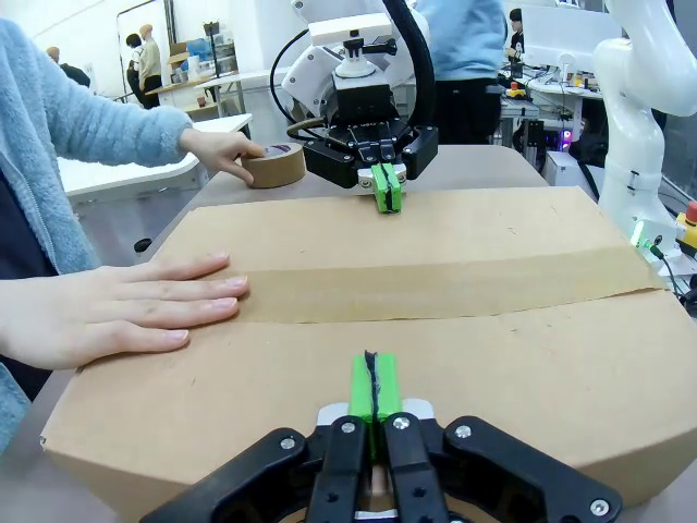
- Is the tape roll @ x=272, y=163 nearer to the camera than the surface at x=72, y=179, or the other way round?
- The tape roll @ x=272, y=163
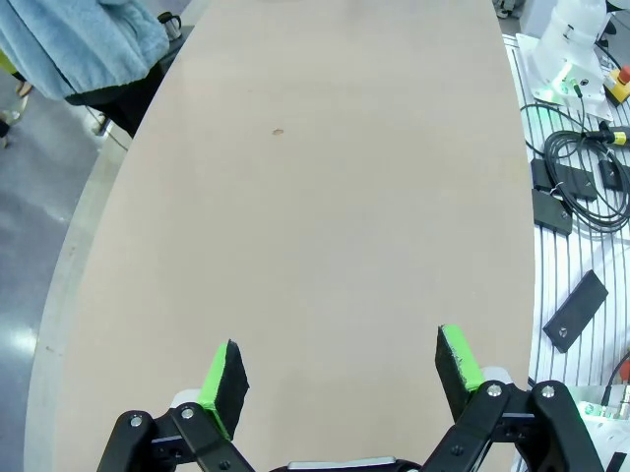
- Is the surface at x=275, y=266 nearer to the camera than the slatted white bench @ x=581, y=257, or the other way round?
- The surface at x=275, y=266
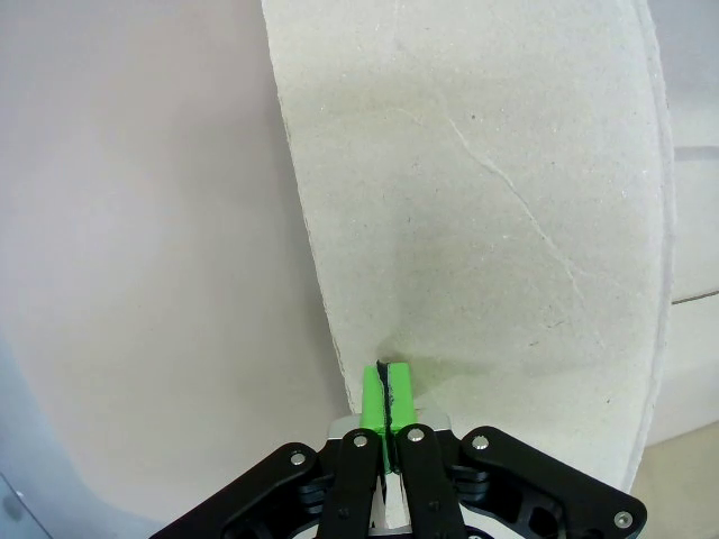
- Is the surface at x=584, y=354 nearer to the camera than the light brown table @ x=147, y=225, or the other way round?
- The surface at x=584, y=354
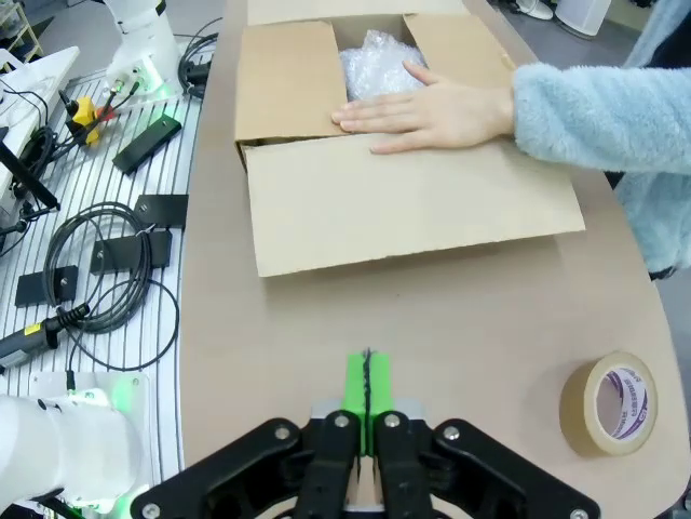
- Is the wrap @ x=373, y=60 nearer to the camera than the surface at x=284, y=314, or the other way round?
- The surface at x=284, y=314
